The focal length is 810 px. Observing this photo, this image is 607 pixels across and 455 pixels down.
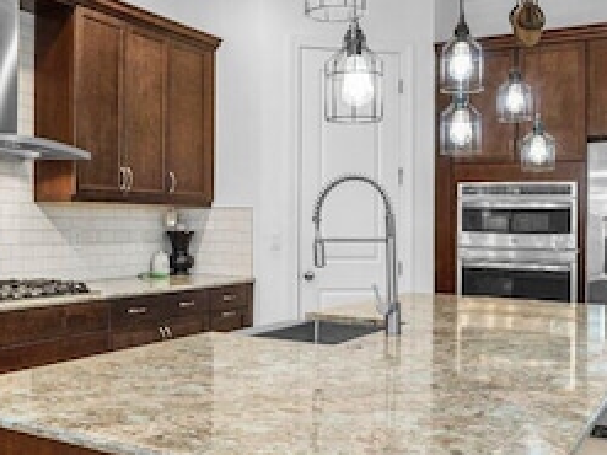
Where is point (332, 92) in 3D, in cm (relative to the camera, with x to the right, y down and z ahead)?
(8, -41, 244)

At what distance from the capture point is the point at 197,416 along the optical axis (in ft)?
4.92

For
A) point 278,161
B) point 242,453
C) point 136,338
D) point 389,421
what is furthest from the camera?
point 278,161

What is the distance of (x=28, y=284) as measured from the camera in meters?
3.90

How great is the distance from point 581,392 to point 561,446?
480 millimetres

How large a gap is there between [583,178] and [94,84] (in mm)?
3021

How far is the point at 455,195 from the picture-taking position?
550 centimetres

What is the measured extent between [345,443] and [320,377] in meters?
0.56

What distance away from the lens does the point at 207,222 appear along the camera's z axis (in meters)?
5.50

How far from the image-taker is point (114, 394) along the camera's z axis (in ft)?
5.47

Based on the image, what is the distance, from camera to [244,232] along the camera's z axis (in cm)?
536

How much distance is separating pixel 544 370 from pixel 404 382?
0.42 meters

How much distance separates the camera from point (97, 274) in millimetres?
4872

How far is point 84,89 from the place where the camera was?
4.32 meters

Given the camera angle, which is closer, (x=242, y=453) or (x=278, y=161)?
(x=242, y=453)

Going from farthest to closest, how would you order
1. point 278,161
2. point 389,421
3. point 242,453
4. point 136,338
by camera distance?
point 278,161, point 136,338, point 389,421, point 242,453

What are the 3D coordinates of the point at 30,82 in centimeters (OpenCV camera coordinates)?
(-155, -82, 439)

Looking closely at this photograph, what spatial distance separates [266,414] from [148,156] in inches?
137

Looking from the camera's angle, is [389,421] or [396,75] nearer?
[389,421]

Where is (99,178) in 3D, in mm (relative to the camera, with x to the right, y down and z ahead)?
(-1158, -278, 4438)

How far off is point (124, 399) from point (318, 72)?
4.07m

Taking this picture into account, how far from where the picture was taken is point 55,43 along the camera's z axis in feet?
14.1

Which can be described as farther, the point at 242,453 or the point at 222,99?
the point at 222,99
